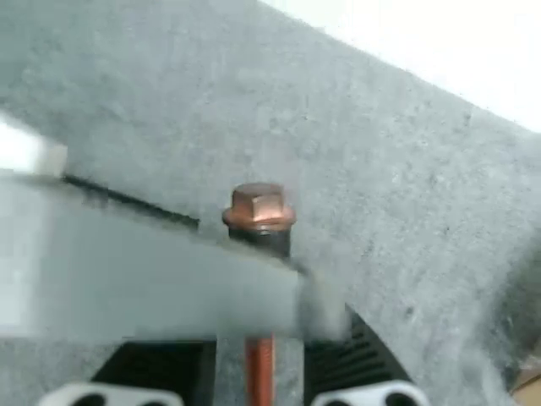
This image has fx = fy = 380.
Looking through the camera, the copper-coloured hex-head bolt at (258, 208) is about 9 cm away.
The range from the camera to the black cylindrical sleeve at (259, 243) is 9 cm.
Point (238, 88) sits 36 cm from the camera.
The distance from the camera to point (432, 188) is 30 cm.
distance from the copper-coloured hex-head bolt at (258, 208) to the black cylindrical sleeve at (259, 243) is roughly 1 cm
Comparing point (260, 392) with point (158, 148), the nearer to the camera is point (260, 392).
